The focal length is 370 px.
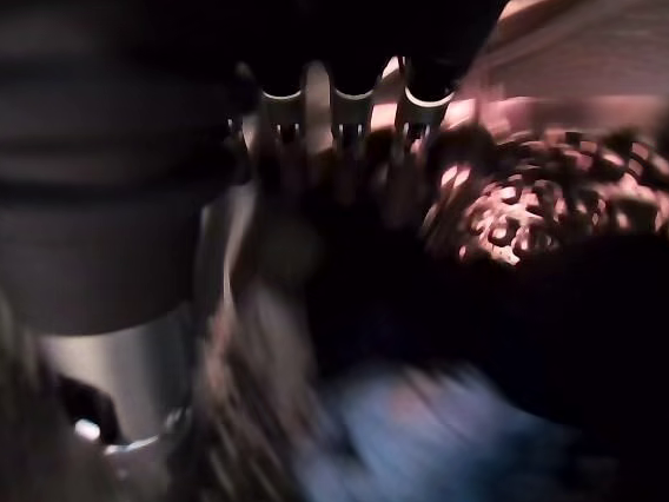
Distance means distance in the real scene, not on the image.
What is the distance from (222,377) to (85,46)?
122mm

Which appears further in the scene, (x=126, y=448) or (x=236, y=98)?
(x=126, y=448)

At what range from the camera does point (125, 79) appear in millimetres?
50

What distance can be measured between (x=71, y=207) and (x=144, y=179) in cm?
1.2

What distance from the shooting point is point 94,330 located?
77mm

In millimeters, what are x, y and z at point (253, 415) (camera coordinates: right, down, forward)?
(-31, 64, 139)

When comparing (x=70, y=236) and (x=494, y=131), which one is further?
(x=494, y=131)

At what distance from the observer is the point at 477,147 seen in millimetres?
197

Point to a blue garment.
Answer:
(414, 468)

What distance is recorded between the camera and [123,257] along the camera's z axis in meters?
0.069

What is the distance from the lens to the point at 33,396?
14.3cm

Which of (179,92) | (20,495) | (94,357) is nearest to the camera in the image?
(179,92)

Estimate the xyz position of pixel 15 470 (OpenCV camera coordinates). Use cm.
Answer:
(-12.5, 8.6, 13.1)

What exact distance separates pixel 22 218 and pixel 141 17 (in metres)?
0.038

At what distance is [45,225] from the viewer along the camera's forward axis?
5.9cm

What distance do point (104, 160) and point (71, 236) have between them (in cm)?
1.7

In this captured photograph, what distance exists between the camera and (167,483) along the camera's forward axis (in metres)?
0.108

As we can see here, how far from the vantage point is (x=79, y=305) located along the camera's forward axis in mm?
72
